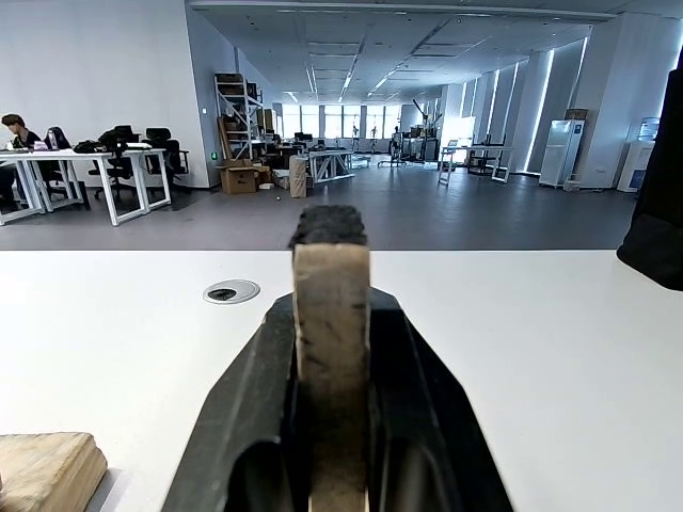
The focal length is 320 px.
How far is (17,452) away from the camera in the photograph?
12.7cm

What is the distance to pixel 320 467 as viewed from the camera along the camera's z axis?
0.065m

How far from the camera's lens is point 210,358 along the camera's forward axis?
8.51 inches

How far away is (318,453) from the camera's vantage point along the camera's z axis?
6.4 centimetres

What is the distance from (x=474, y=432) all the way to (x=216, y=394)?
4.5 centimetres

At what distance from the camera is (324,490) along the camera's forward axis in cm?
6.6

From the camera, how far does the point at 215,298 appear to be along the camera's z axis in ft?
0.945

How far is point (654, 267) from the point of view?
0.370 meters

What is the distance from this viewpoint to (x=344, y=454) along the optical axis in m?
0.064

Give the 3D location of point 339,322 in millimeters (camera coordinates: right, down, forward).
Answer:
(0, 8, 58)

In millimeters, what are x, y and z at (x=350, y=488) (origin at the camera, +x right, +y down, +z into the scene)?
(2, 43, 66)

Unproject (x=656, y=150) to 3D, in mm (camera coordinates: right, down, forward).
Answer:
(414, -163, 416)

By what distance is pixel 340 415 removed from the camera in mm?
61
